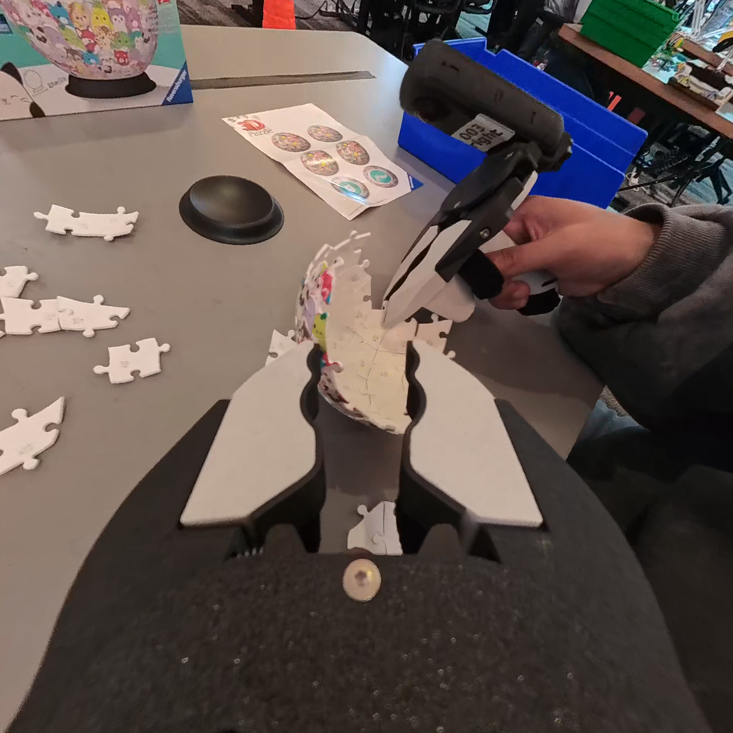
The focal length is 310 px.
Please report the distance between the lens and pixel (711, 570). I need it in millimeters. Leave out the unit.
183

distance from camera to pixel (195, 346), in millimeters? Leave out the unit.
218

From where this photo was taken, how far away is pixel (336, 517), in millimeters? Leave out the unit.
186

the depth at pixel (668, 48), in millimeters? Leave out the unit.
1520

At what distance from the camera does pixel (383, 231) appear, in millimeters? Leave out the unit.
338

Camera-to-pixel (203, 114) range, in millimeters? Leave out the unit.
361

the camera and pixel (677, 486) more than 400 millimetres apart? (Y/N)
N

